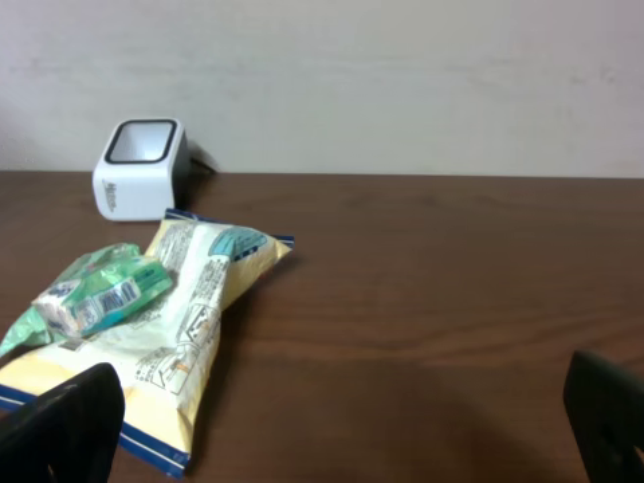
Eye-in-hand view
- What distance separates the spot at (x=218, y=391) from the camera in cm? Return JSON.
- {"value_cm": 29.8}
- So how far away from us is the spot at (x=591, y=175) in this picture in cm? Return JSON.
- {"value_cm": 57.6}
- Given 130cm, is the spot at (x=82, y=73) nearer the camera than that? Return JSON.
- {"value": true}
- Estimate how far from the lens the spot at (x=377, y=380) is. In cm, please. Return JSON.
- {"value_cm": 30.0}
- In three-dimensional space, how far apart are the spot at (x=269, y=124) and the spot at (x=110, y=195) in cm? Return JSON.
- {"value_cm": 21.5}
